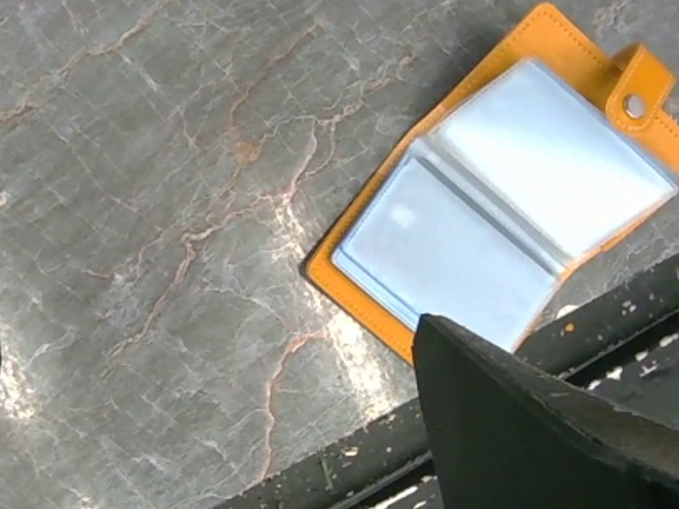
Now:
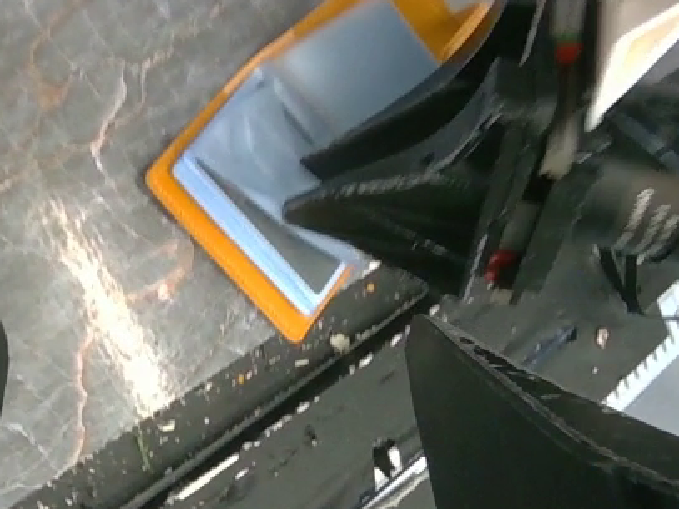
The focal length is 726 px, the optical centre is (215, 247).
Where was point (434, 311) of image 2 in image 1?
[641, 356]
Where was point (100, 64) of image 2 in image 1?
[293, 121]
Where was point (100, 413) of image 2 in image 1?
[286, 437]
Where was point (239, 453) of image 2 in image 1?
[418, 484]
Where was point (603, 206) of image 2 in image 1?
moved
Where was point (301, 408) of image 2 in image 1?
hidden
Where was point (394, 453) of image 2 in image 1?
hidden
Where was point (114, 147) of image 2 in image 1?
[304, 197]
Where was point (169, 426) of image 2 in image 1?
[352, 452]
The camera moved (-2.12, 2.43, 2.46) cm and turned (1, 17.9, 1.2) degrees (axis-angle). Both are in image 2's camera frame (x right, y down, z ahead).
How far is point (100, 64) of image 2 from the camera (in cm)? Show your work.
Match in image 1: (293, 121)
Lens distortion: small
Corrected for the turn = (293, 121) rotated by (-1, -17.9, -1.2) degrees = (61, 133)
Parallax in y = 133 − 64 = 69 px
Pixels from centre = 133 − 247 = -114 px
Depth = (focal length × move down − pixels from centre × move ahead) / parallax = (726 × 2.43 − (-114) × 2.46) / 69 = (1764.18 − (-280.44)) / 69 = 2044.62 / 69 = 29.6 cm
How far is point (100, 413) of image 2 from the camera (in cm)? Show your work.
Match in image 1: (286, 437)
Lens distortion: small
Corrected for the turn = (286, 437) rotated by (-1, -17.9, -1.2) degrees = (61, 455)
Parallax in y = 455 − 413 = 42 px
Pixels from centre = 455 − 247 = 208 px
Depth = (focal length × move down − pixels from centre × move ahead) / parallax = (726 × 2.43 − 208 × 2.46) / 42 = (1764.18 − 511.68) / 42 = 1252.5 / 42 = 29.8 cm
